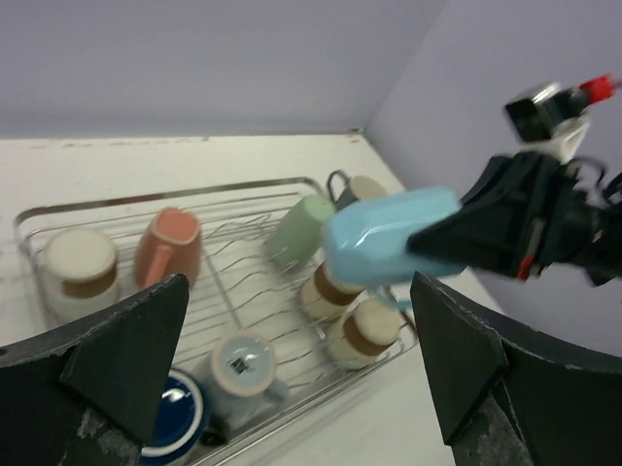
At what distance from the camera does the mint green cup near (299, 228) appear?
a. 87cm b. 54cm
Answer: b
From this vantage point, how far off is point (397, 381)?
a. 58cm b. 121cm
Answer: a
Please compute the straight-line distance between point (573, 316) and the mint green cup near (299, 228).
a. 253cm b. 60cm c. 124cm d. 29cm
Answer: b
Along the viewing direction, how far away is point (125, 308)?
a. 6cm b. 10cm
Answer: b
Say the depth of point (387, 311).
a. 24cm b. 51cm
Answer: b
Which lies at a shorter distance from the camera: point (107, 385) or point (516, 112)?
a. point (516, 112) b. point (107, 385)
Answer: b
